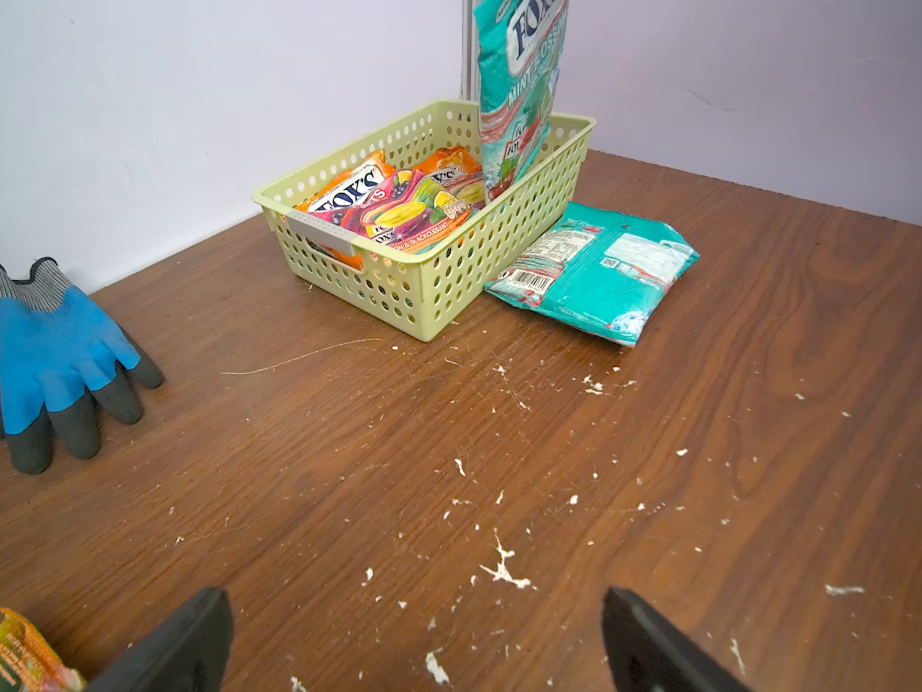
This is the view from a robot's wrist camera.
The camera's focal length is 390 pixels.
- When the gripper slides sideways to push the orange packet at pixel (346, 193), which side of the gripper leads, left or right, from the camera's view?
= left
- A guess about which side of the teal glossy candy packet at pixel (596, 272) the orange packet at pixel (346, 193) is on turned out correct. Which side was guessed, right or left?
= left
